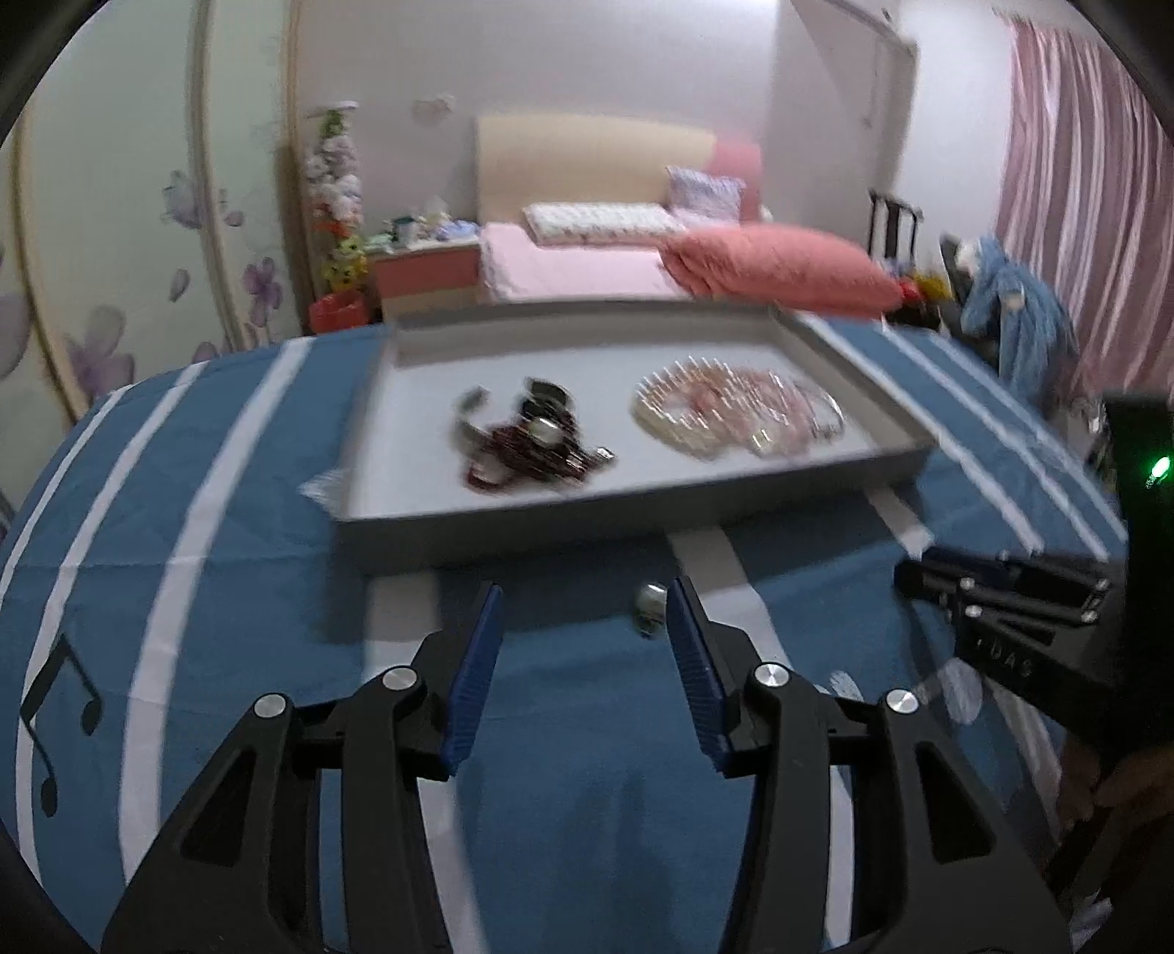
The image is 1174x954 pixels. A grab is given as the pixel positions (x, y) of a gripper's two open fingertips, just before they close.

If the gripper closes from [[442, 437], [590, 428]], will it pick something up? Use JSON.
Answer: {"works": true}

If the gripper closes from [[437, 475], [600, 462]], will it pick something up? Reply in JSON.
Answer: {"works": false, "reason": "slips"}

